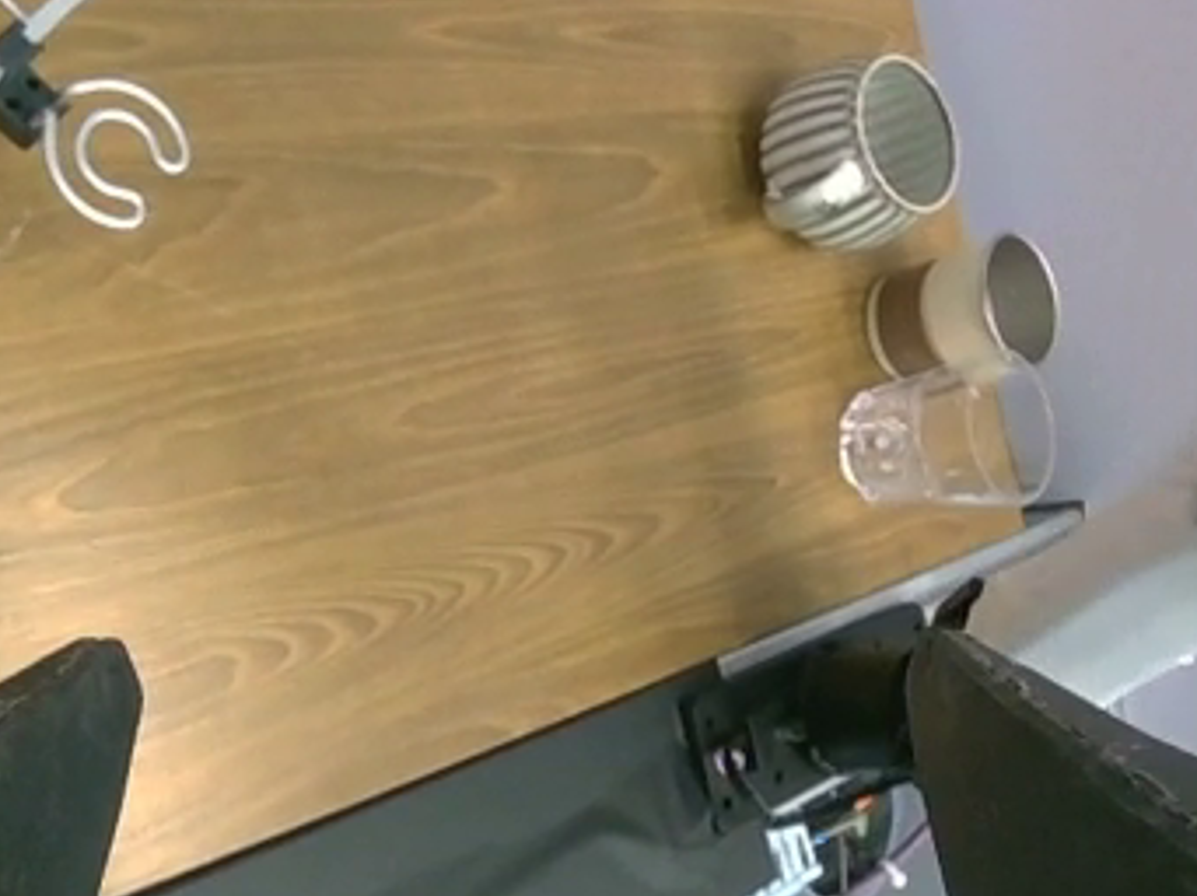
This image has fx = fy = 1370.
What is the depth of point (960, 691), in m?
0.131
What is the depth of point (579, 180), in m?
0.667
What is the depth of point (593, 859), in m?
0.623
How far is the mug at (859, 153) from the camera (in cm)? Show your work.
Actual size ~ 9.4 cm
Endpoints: (848, 65), (871, 245)
Apparent size = sqrt((871 - 848)**2 + (245 - 65)**2) = 181 px
Distance from the camera = focal length * actual size / apparent size = 1370 * 9.4 / 181 = 71.1 cm
